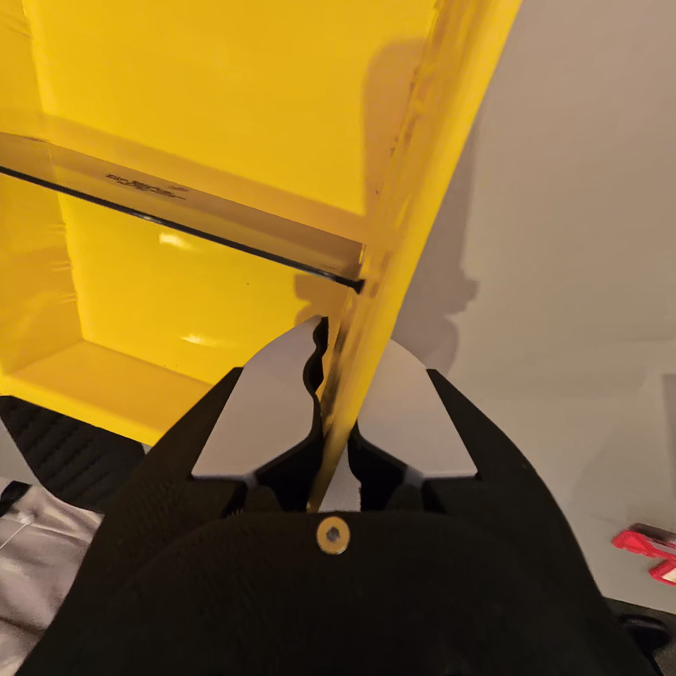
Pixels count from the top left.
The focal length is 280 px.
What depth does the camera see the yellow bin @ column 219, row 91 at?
12.8cm
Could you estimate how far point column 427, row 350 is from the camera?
17.2cm
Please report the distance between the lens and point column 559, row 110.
11.6cm
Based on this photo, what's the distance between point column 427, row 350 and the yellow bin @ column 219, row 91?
16.7cm
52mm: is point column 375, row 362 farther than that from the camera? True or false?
true
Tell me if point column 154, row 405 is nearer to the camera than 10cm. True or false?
false
